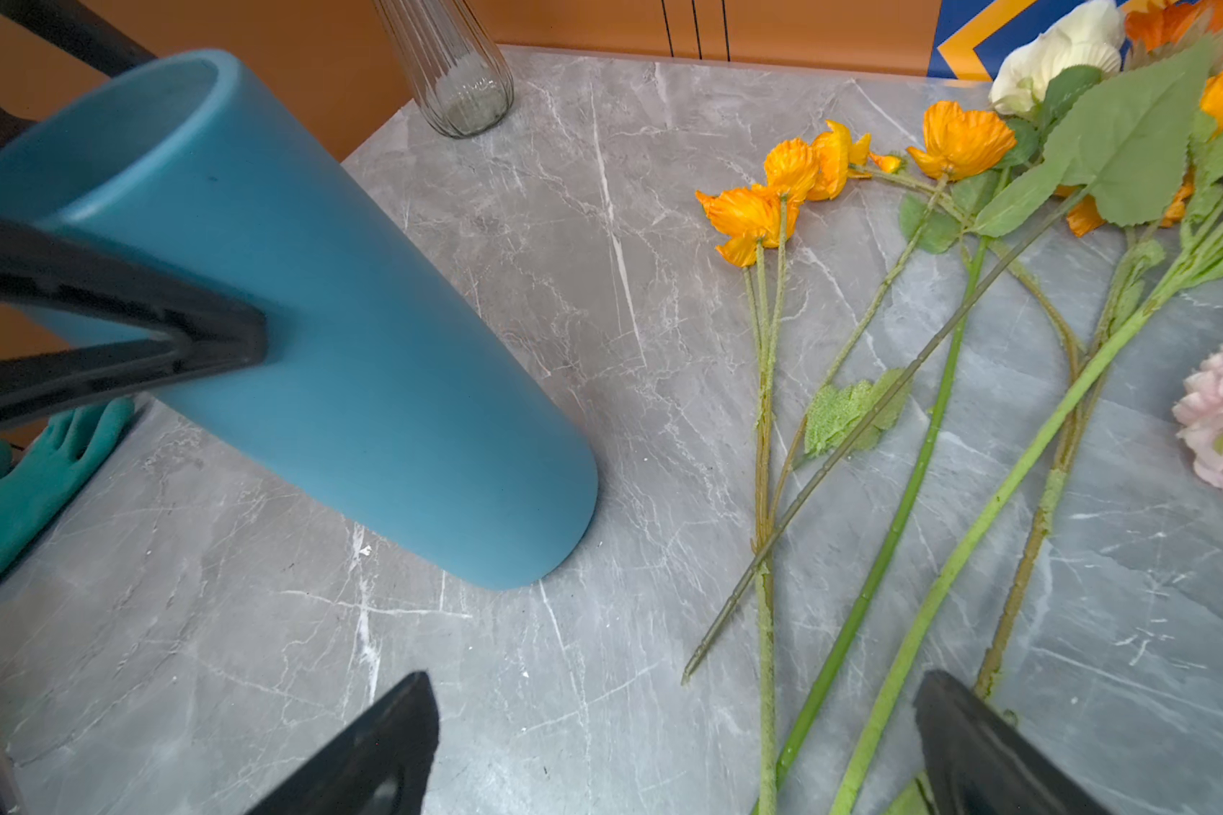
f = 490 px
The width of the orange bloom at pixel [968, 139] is 0.051 m.
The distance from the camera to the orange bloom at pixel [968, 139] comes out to 0.297 m.
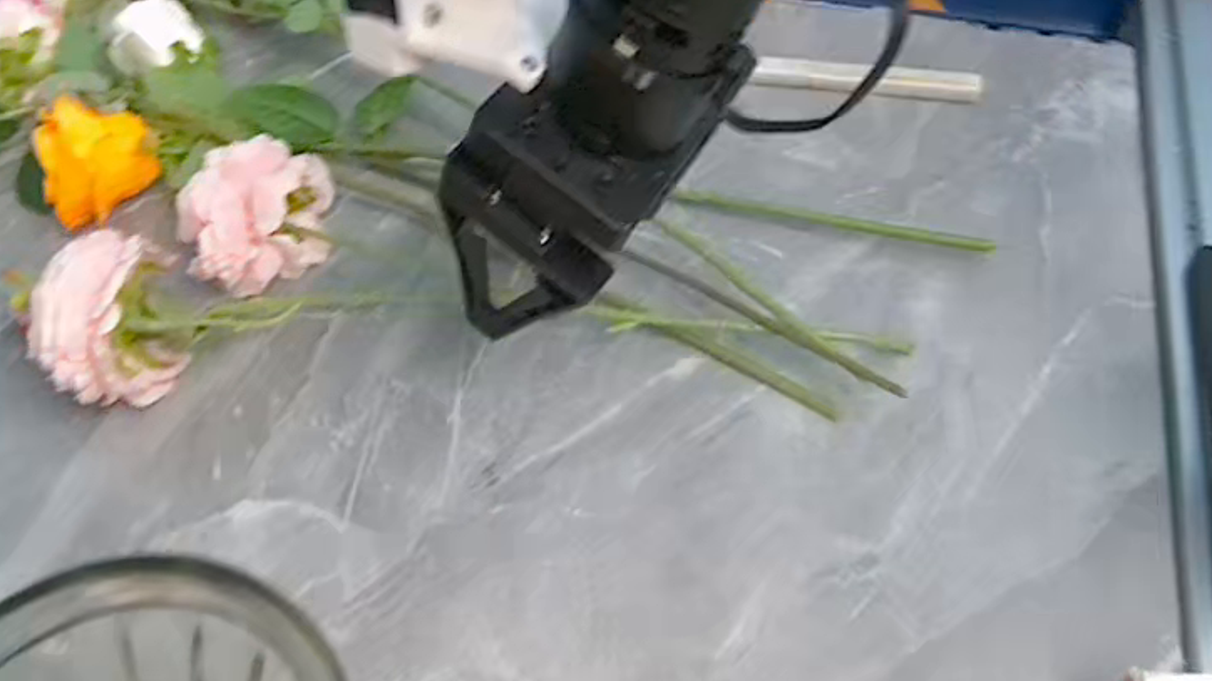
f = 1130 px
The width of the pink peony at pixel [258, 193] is 0.073 m.
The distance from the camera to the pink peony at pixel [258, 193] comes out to 0.536 m.
